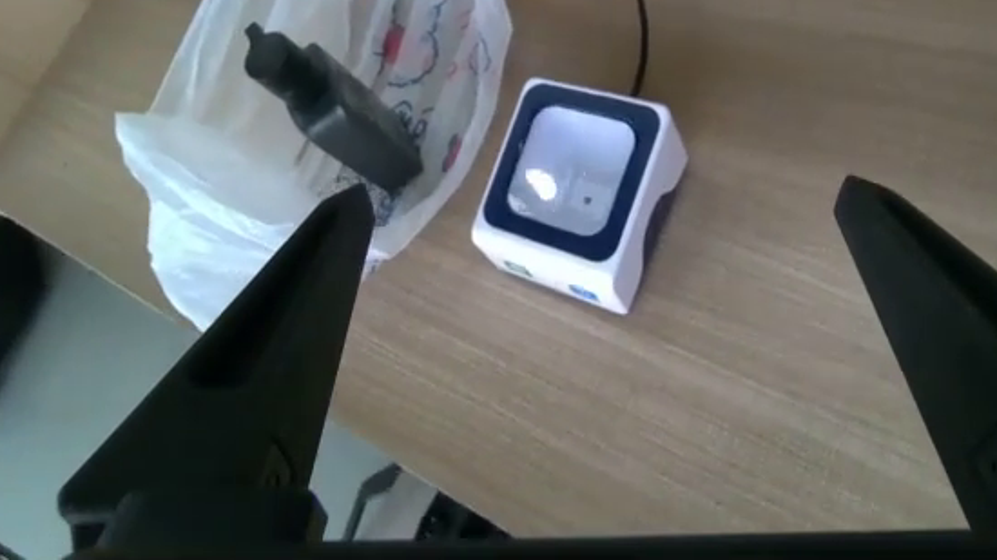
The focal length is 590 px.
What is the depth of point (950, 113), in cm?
35.5
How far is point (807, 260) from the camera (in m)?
0.349
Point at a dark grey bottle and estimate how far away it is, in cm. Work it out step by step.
Location: (350, 125)
Endpoints: (248, 37), (413, 176)
Size in pixels = √((413 - 248)² + (176 - 37)²) = 216 px
Physical size ≈ 14.0 cm
Depth = focal length × physical size / size in pixels = 590 × 14.0 / 216 = 38.2 cm
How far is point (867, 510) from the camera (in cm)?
29.9
